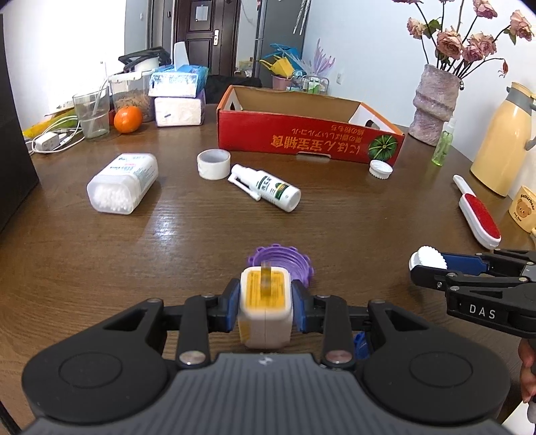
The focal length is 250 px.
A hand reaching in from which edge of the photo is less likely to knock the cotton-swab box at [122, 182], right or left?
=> right
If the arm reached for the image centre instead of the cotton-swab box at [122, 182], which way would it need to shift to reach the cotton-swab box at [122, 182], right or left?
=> left
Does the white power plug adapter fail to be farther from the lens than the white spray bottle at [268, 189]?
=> yes
